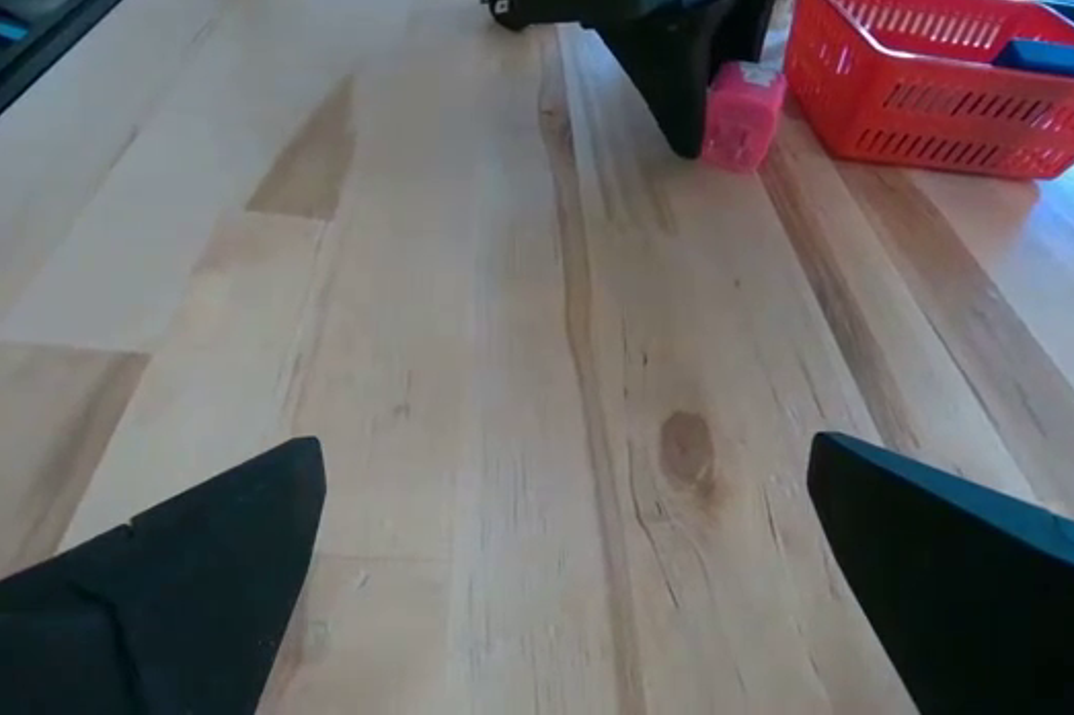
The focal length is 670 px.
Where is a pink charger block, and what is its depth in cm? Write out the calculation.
Pixel: (744, 101)
Opposite edges: (728, 170), (753, 64)
Size in the image = sqrt((753 - 728)**2 + (170 - 64)**2) = 109 px
Actual size ~ 5.0 cm
Depth = focal length * actual size / size in the image = 670 * 5.0 / 109 = 30.7 cm
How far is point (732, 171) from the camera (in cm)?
30.7
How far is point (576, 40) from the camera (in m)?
0.385
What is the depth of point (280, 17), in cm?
34.9
